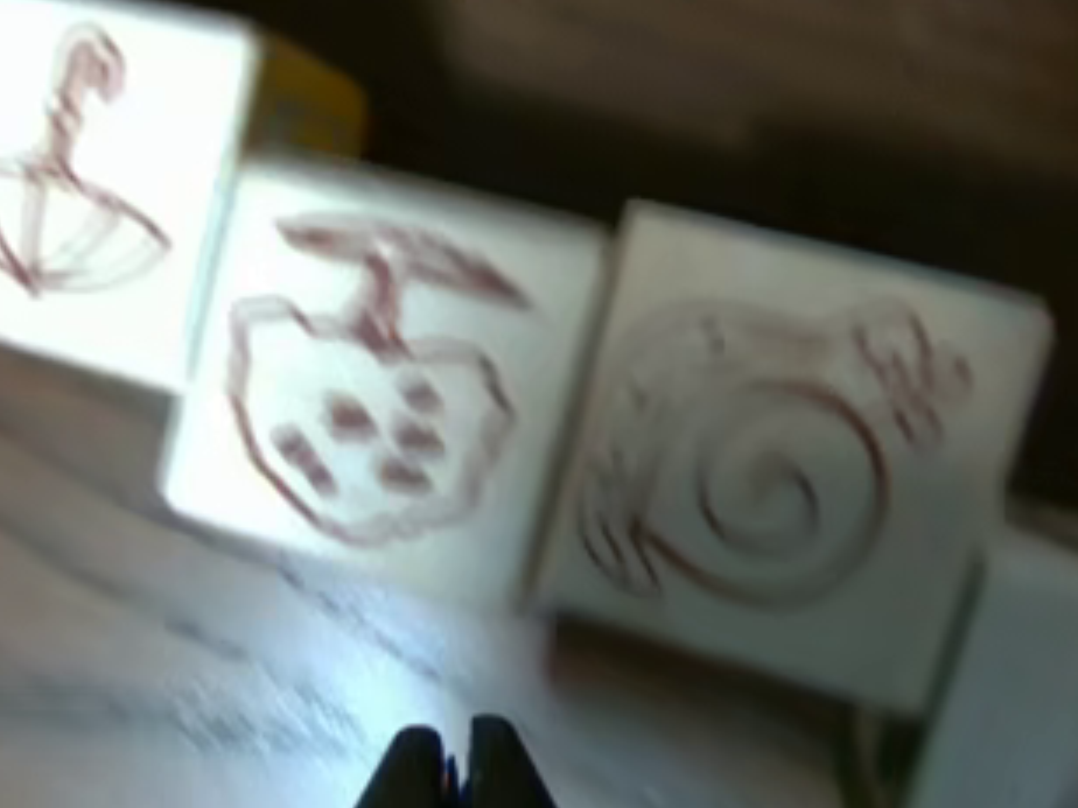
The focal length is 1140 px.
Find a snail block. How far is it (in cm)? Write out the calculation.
Position in the image: (820, 372)
Opposite edges: (741, 663), (845, 249)
Span in pixels = √((845 - 741)² + (663 - 249)²) = 427 px
True span ≈ 3.0 cm
Distance from the camera = focal length × true span / span in pixels = 1140 × 3.0 / 427 = 8.0 cm
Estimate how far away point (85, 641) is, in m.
0.13
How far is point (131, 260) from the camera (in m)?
0.09
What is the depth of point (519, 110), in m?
0.11
